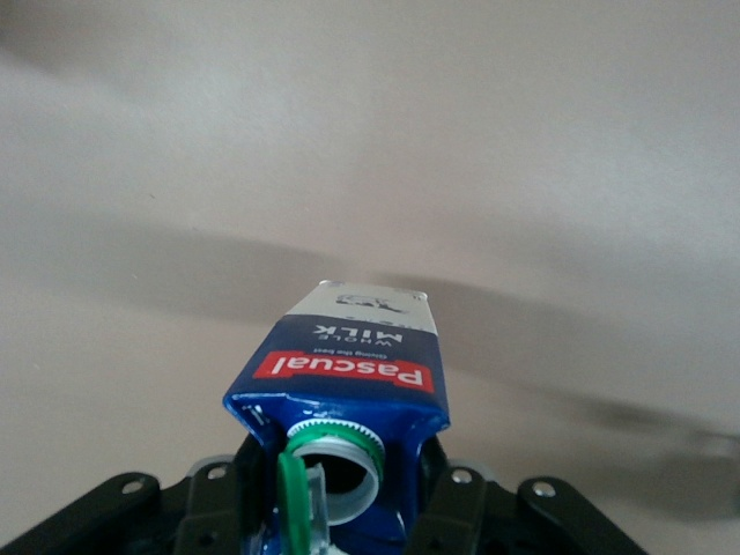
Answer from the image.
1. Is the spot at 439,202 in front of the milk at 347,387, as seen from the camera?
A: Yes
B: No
B
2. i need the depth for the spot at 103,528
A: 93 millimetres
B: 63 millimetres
A
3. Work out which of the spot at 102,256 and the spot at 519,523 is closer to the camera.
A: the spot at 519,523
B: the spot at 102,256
A
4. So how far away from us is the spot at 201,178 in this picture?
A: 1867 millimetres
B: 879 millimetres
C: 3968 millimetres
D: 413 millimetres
D
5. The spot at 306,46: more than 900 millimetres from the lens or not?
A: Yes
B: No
B
